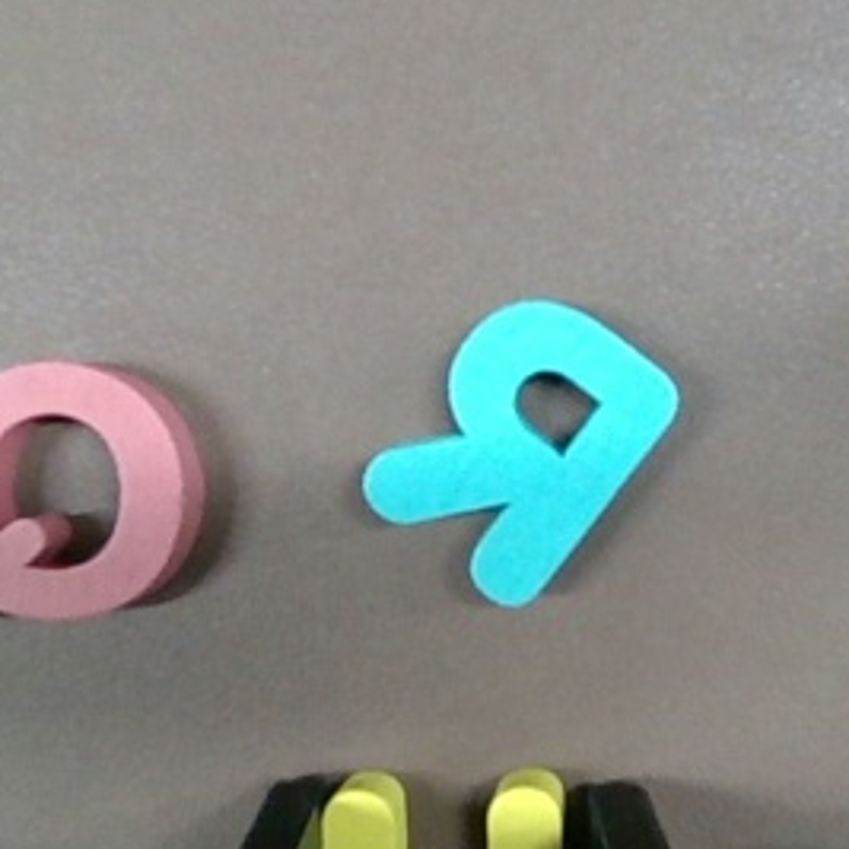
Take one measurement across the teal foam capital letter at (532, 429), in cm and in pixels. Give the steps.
Physical span ≈ 2.7 cm
Endpoints: (467, 514), (609, 330)
Span in pixels = √((609 − 467)² + (514 − 330)²) = 232 px
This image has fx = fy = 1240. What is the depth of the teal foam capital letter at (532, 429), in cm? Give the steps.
Distance from the camera = focal length × physical span / span in pixels = 1240 × 2.7 / 232 = 14.4 cm
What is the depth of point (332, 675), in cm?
15.6
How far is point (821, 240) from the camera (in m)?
0.152
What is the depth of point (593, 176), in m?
0.153
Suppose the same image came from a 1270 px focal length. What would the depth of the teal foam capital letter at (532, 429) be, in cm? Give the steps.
Distance from the camera = focal length × physical span / span in pixels = 1270 × 2.7 / 232 = 14.8 cm
